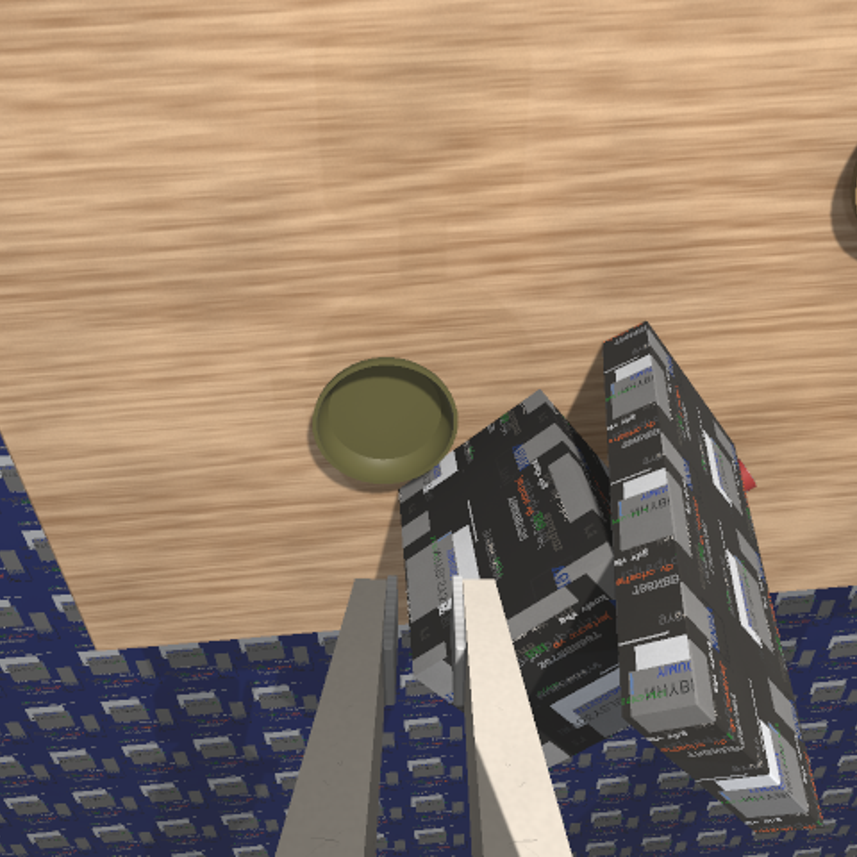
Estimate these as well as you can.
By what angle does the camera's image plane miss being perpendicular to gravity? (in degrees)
~33 degrees
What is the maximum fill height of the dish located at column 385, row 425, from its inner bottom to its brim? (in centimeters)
~0.9 centimeters
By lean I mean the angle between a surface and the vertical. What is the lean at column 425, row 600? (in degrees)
~0 degrees
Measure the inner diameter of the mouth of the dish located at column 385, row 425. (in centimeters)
~5.2 centimeters
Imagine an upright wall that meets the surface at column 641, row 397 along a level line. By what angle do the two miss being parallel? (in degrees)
~0 degrees
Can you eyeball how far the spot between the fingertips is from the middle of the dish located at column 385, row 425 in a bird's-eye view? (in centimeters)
~6.7 centimeters
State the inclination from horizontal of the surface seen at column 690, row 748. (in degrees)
~17 degrees
